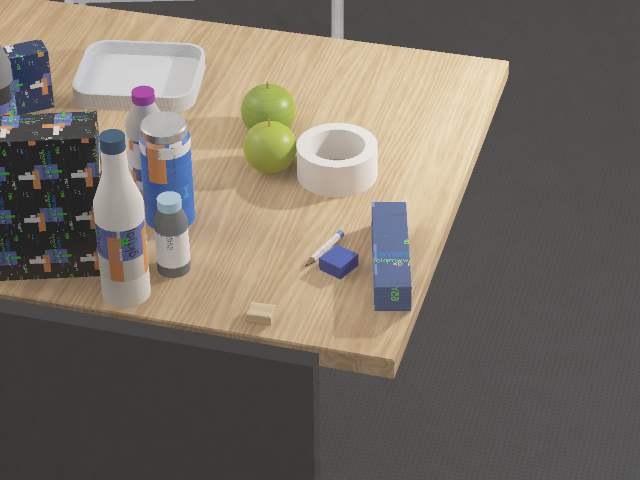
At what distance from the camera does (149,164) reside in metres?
2.243

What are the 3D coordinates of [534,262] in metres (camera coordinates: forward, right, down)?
(3.551, 0.428, 0.045)

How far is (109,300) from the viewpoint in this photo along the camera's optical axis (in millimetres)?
2181

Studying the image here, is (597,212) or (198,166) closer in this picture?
(198,166)

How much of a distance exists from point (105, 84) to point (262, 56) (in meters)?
0.242

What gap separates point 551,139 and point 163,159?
1.829 meters

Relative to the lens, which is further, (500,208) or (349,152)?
(500,208)

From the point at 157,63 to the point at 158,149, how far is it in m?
0.452

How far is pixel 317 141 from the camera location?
94.97 inches

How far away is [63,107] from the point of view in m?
2.557

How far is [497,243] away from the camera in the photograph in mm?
3604

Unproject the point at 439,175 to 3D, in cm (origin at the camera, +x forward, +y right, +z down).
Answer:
(240.7, 16.2, -8.7)

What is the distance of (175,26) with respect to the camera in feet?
9.005

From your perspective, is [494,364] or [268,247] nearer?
[268,247]

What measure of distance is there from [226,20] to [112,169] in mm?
2328

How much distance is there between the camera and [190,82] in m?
2.604

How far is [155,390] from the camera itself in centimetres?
170.0
